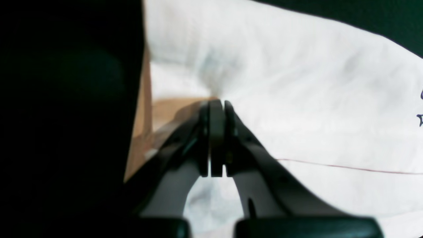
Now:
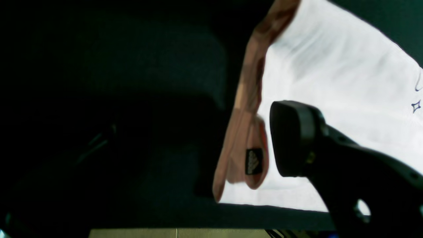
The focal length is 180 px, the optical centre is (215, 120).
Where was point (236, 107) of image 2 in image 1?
[137, 135]
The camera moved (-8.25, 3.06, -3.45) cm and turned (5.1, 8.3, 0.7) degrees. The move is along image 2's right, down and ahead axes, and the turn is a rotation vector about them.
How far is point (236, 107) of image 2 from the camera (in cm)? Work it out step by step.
Same point in image 1: (137, 135)
Lens distortion: small
With the camera's turn undone = (137, 135) rotated by (-5.1, -8.3, -0.7) degrees = (103, 154)
Disparity in x = 103 - 236 = -133 px
Pixels from centre = 103 - 215 = -112 px
Depth = (focal length * move right - pixels from centre * move ahead) / disparity = (180 * (-8.25) - (-112) * (-3.45)) / (-133) = (-1485 - 386.4) / (-133) = -1871.4 / (-133) = 14.1 cm
